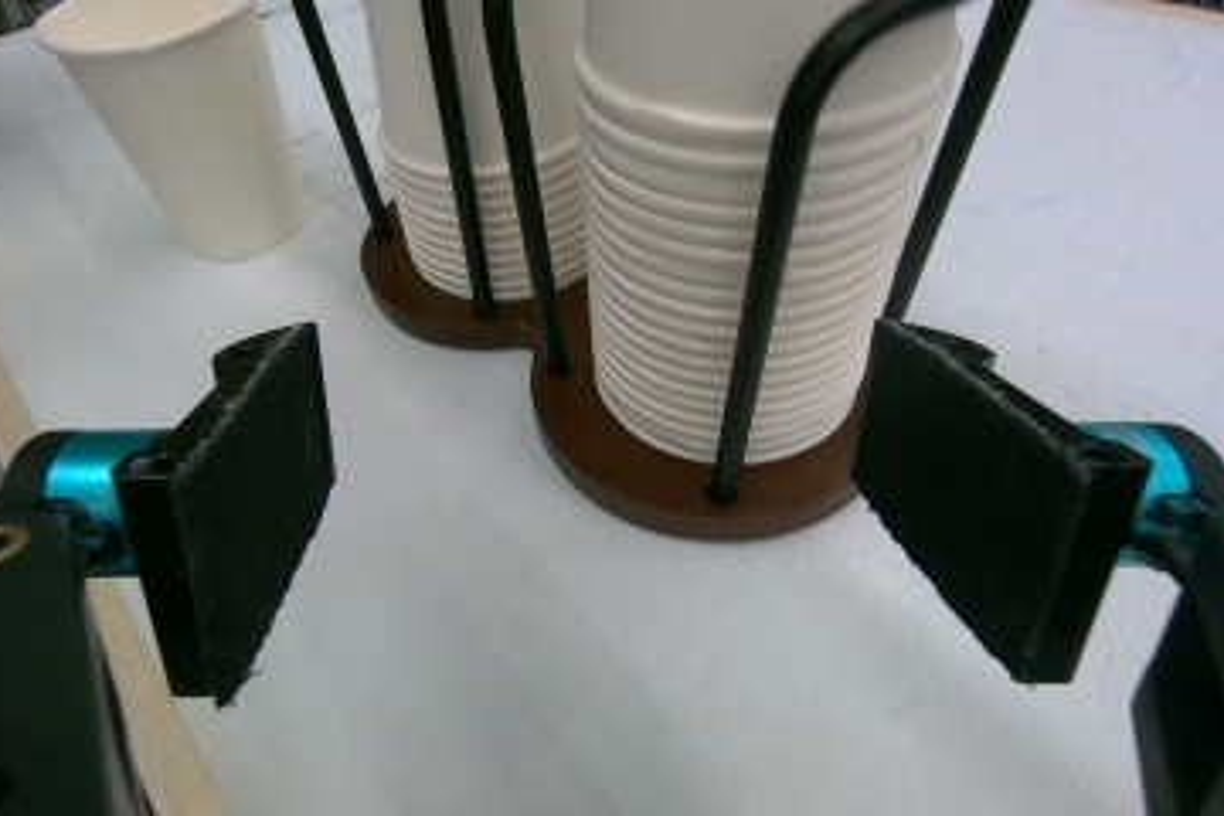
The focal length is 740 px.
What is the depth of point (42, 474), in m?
0.08
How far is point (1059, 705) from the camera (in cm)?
15.9
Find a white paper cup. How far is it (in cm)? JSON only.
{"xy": [164, 59], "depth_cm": 23.5}
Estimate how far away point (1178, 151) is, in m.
0.28
